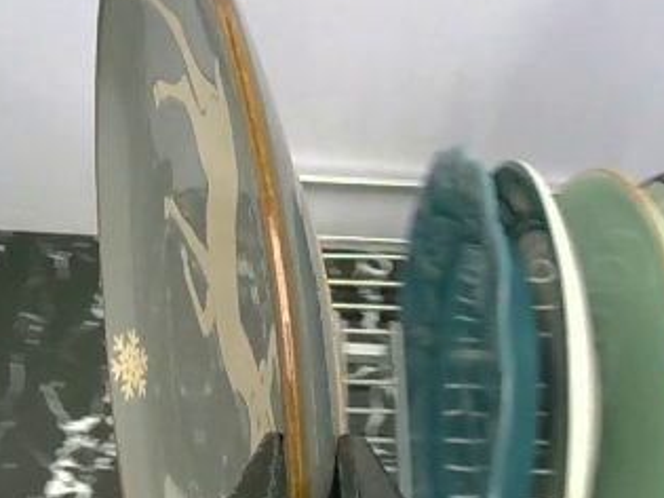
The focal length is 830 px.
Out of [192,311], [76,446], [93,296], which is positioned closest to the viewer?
[192,311]

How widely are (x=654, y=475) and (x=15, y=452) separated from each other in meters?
0.484

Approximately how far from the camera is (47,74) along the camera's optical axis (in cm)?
60.8

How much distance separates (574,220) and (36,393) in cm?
45.3

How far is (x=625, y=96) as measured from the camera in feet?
2.042

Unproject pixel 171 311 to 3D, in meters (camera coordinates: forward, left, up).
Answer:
(0.225, 0.044, -0.017)

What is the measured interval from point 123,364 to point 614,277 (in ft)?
0.570

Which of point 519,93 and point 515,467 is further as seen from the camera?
point 519,93

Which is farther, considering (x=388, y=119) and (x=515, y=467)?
(x=388, y=119)

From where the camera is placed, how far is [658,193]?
356 millimetres

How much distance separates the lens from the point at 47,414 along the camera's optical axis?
0.617m

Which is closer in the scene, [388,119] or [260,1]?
[260,1]

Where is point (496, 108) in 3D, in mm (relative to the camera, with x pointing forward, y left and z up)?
(633, -122, 103)

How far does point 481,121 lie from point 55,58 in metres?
0.313

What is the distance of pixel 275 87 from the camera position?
61.6 centimetres

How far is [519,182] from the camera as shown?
1.007 ft

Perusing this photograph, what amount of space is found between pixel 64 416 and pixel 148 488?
40.1cm

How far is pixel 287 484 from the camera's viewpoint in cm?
11.8

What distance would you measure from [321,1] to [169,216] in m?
0.381

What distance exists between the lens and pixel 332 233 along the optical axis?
0.730 m

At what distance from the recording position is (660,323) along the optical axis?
0.266 m

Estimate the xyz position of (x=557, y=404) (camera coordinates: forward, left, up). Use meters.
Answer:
(0.250, -0.069, -0.048)

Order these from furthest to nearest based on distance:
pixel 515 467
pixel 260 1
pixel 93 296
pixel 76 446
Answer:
pixel 93 296 > pixel 76 446 > pixel 260 1 > pixel 515 467
